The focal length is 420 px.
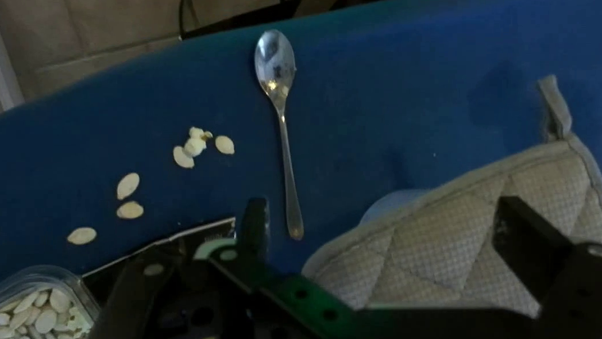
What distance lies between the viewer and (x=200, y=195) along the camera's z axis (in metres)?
0.35

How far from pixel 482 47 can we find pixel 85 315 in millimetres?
386

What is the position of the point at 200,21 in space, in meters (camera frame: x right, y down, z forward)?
(-0.274, -0.403, 1.139)

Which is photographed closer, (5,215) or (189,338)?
(189,338)

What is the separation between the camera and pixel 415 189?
1.264 ft

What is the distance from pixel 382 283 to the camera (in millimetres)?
248

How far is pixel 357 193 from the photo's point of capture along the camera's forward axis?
37.5 centimetres

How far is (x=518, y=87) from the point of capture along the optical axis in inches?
15.42

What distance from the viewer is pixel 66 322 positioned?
0.30 meters

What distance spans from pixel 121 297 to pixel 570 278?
10.4cm

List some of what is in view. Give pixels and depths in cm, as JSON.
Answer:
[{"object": "metal spoon", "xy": [285, 137], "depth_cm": 35.5}]

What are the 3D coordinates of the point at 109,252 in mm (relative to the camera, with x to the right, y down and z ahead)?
(-154, 67, 341)

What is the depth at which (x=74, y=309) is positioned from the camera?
299 millimetres

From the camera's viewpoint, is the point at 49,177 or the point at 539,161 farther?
the point at 49,177

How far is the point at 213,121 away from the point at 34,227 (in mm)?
163

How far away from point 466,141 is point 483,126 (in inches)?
0.87

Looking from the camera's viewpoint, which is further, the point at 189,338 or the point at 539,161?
the point at 539,161

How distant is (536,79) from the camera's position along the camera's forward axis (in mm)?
394
